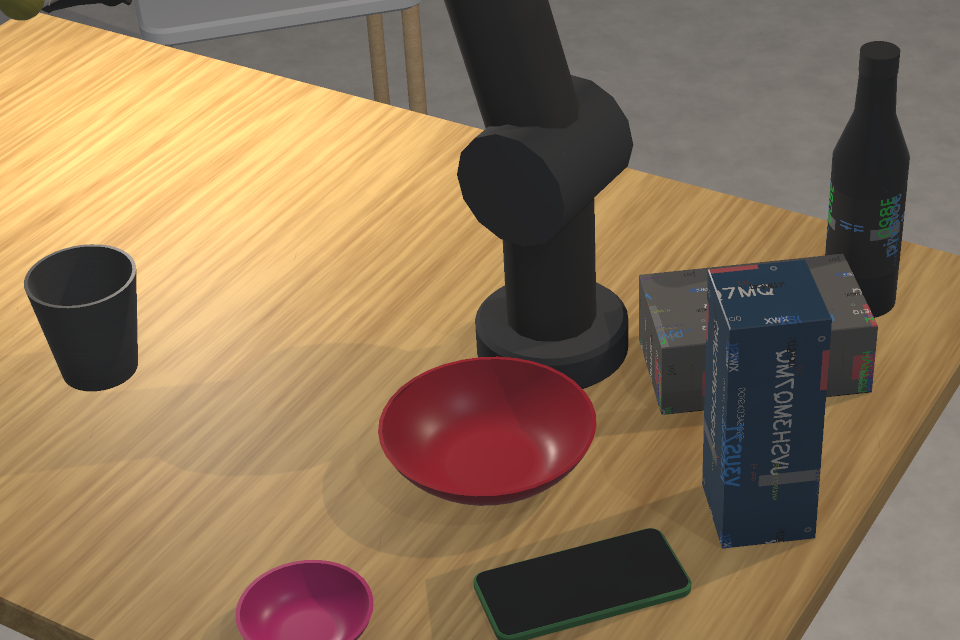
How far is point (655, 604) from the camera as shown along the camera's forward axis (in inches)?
49.78

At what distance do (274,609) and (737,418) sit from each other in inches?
13.47

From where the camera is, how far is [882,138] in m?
1.427

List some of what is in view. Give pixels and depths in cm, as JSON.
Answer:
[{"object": "phone", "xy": [581, 585], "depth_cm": 127.4}, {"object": "box", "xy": [764, 402], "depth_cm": 123.2}]

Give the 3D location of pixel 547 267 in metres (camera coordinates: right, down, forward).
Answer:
(0.052, -0.040, 1.414)

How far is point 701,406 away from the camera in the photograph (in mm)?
1429

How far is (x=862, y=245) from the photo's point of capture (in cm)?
147.5

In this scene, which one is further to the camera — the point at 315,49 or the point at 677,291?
the point at 315,49

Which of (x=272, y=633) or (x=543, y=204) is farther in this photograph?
(x=543, y=204)

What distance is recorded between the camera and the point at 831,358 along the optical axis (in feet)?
4.642

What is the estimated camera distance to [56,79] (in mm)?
1922

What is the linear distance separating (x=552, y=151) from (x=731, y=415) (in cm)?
24.1

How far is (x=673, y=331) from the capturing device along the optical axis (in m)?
1.408

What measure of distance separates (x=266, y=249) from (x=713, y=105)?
1.897 metres

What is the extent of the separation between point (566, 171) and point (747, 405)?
22.9 centimetres

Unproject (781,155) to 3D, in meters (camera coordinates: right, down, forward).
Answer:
(0.530, -0.289, 3.255)

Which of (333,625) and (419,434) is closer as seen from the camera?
(333,625)

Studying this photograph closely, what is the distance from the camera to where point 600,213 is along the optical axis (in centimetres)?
166.4
